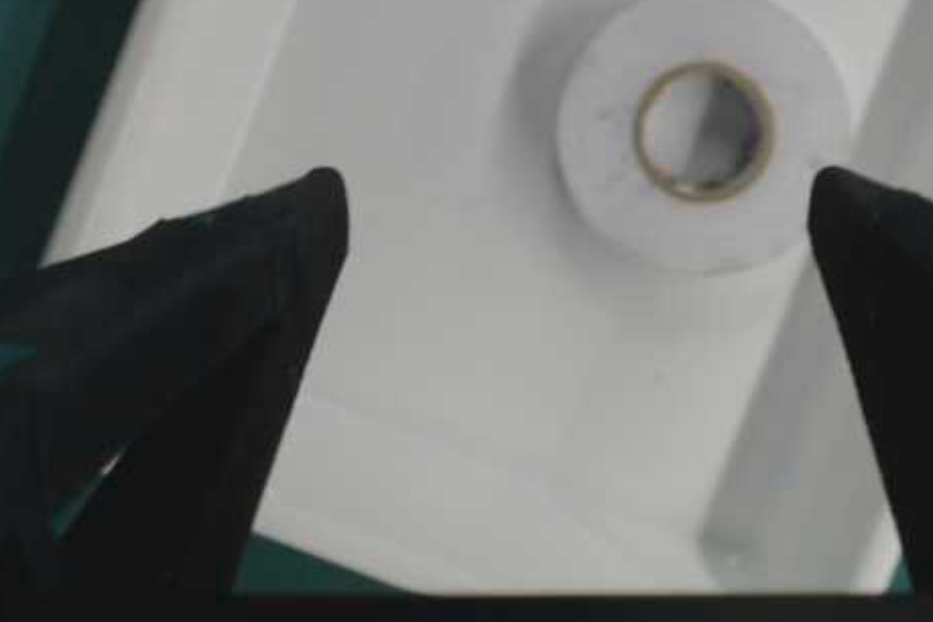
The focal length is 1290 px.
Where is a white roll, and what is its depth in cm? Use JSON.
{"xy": [706, 104], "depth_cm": 35.4}
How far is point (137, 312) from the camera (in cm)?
11.0
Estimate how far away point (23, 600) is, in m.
0.090
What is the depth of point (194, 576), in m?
0.124
